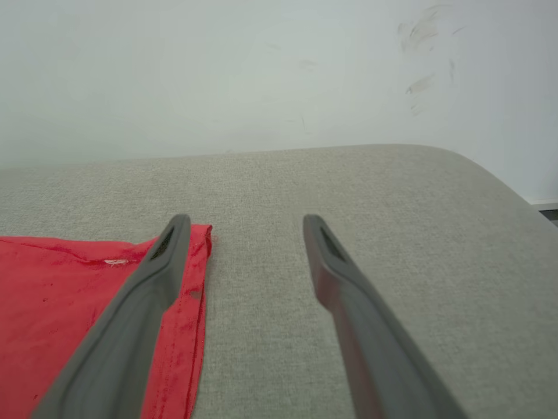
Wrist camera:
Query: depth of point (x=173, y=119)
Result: I'd estimate 0.506 m.
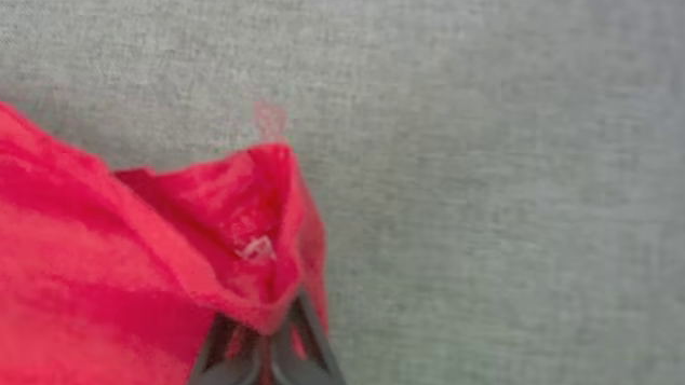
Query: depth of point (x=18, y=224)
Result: I'd estimate 0.131 m.
